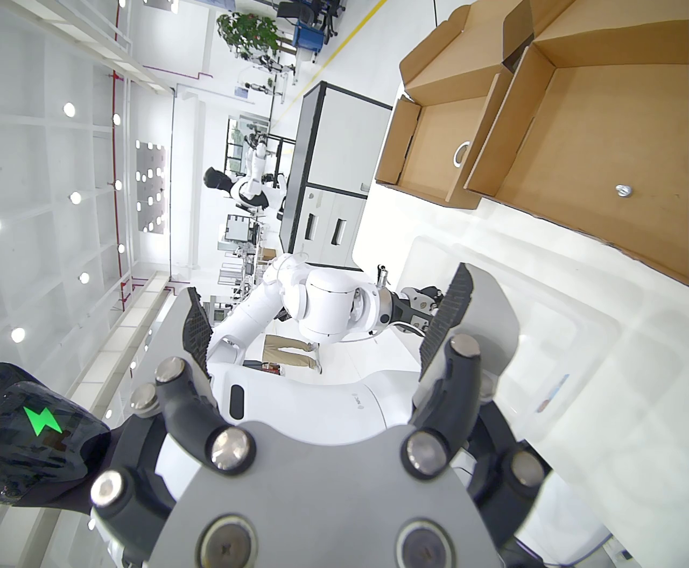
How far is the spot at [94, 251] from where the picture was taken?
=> 4.43 m from the camera.
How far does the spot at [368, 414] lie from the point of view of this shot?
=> Estimated at 0.47 m.
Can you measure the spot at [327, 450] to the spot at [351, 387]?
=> Straight line: 0.51 m.
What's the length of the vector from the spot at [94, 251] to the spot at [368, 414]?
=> It's about 5.84 m.
